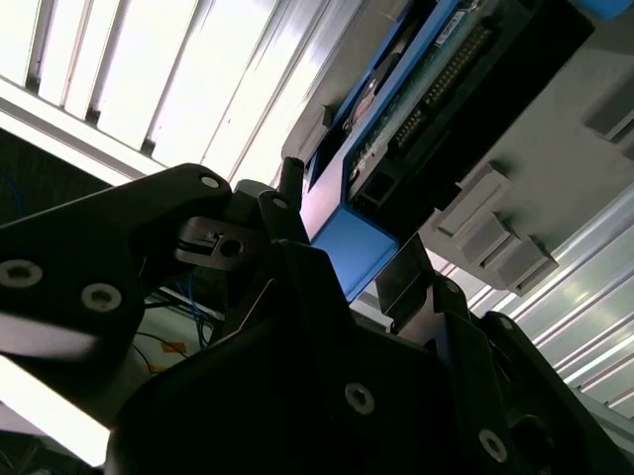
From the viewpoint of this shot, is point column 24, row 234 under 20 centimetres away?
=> yes
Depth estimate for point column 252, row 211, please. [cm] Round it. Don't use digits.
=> eleven centimetres
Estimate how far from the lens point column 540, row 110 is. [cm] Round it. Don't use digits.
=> twenty-three centimetres
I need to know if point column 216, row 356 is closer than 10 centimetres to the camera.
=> yes
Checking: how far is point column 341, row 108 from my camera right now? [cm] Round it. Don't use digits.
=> twenty-three centimetres
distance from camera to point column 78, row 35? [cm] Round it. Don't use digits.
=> twenty-four centimetres
